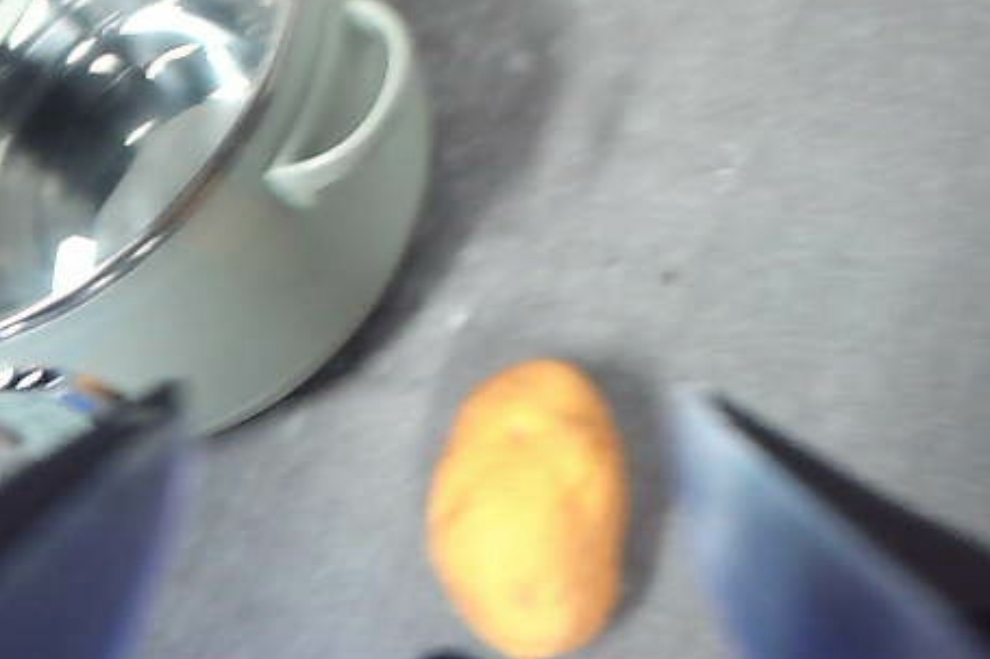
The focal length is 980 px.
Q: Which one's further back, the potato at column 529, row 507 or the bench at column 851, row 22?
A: The bench.
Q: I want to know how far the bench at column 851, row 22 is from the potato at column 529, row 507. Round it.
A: Roughly 24 cm.
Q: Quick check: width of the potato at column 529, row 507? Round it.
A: Roughly 7 cm.
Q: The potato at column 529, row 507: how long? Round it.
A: Roughly 10 cm.
